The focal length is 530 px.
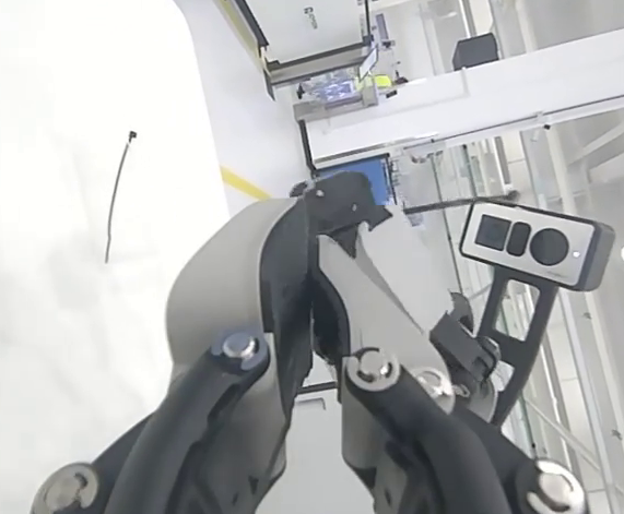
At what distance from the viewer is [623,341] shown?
14.922 ft

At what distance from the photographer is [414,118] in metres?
3.344

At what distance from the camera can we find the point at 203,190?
0.633 m

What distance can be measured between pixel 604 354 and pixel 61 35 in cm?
537.4

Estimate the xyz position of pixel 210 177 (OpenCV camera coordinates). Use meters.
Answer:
(-0.135, -0.106, 0.661)

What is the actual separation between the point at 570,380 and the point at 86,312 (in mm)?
5808

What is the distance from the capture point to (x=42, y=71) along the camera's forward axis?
34.2 cm

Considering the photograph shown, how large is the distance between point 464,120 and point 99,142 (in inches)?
123.90

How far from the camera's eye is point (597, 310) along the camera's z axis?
15.735 feet

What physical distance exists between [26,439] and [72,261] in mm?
121

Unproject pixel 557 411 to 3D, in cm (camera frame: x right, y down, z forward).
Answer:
(254.8, 160.0, 531.8)

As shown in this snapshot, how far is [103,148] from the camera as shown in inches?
16.28

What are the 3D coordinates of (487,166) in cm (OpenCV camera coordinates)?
(183.1, -94.5, 521.9)

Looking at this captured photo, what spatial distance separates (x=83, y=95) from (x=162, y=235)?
0.158m

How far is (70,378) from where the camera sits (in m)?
0.324

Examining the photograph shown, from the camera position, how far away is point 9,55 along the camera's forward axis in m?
0.310

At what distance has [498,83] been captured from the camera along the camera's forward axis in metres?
3.102
